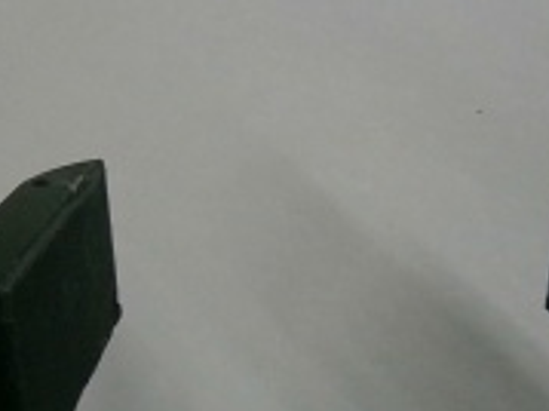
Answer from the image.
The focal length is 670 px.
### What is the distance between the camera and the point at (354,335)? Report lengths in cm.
13.3cm

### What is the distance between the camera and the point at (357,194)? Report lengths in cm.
14.8cm

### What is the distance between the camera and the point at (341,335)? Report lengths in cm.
13.3cm

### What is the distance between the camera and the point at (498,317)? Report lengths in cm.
12.8cm

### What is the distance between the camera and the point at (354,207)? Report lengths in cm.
14.6cm

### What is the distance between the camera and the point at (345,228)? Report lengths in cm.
14.4cm

